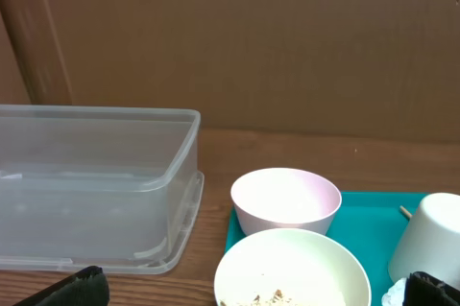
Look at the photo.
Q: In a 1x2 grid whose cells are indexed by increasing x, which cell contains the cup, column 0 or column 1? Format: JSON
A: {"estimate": "column 1"}
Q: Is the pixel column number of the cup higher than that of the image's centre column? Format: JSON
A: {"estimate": "yes"}
